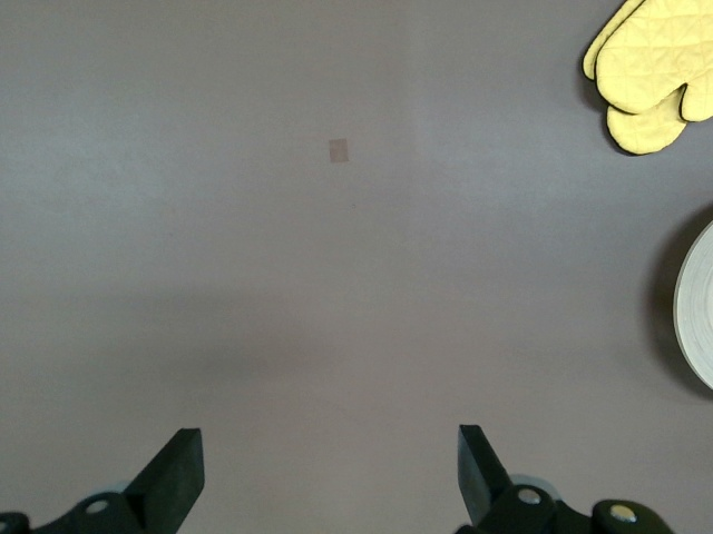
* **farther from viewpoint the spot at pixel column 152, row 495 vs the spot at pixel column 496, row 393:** The spot at pixel column 496, row 393
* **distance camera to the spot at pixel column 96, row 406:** 0.605 meters
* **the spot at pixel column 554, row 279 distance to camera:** 0.582 meters
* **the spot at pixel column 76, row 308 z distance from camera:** 0.588 meters
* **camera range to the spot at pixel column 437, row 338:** 0.591 meters
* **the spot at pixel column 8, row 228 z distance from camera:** 0.575 meters
